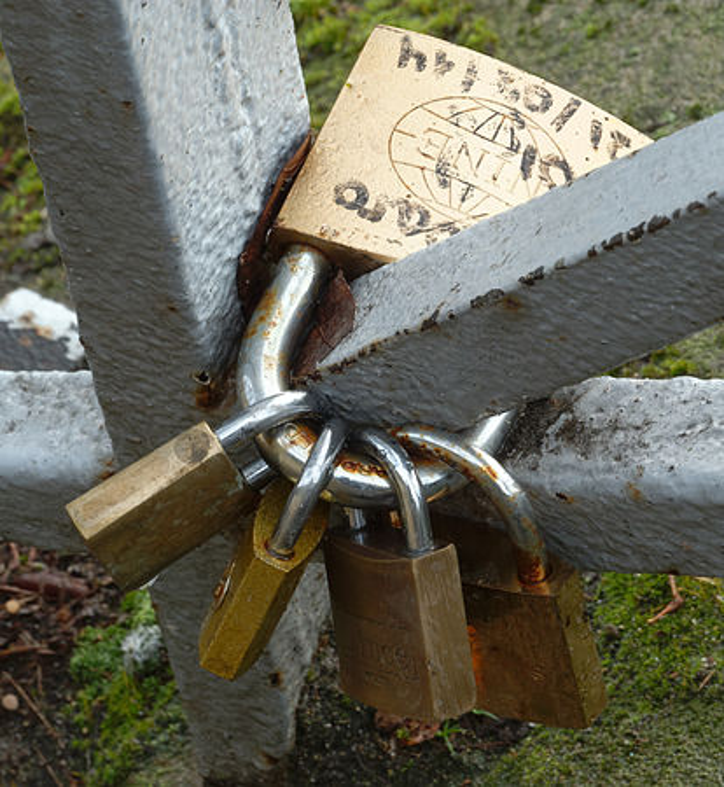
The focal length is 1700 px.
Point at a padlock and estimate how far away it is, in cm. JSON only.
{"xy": [406, 195], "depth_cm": 33.9}
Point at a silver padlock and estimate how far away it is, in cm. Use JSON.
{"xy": [399, 607], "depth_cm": 30.3}
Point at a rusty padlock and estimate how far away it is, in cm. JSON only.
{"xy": [516, 602], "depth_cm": 31.7}
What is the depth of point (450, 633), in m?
0.302
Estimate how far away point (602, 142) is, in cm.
35.4
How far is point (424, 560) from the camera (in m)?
0.299
